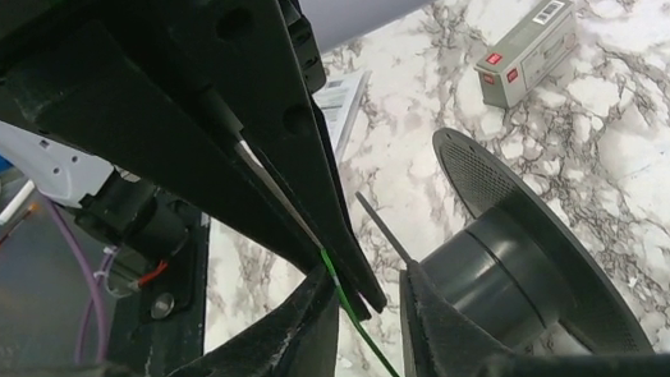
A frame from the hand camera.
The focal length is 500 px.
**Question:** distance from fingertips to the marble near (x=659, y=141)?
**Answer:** Distance from the claw tips to the marble near (x=659, y=141) is estimated at 38.8 centimetres.

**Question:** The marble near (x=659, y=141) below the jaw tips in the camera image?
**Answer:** No.

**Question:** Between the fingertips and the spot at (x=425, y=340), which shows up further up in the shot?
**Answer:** The fingertips are further up in the shot.

